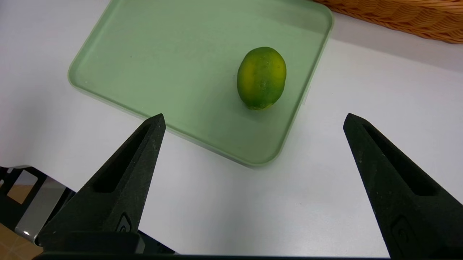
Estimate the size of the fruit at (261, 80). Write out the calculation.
True size ~ 7.9 cm
Edges: (261, 47), (261, 109)
Apparent size = 109 - 47 = 62 px
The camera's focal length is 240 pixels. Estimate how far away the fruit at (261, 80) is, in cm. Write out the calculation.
Distance = focal length * true size / apparent size = 240 * 7.9 / 62 = 30.6 cm
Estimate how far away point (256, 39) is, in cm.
36.8
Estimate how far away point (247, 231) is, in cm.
30.1
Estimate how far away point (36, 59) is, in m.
0.43
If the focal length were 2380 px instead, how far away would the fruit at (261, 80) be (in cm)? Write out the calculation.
Distance = focal length * true size / apparent size = 2380 * 7.9 / 62 = 303.3 cm
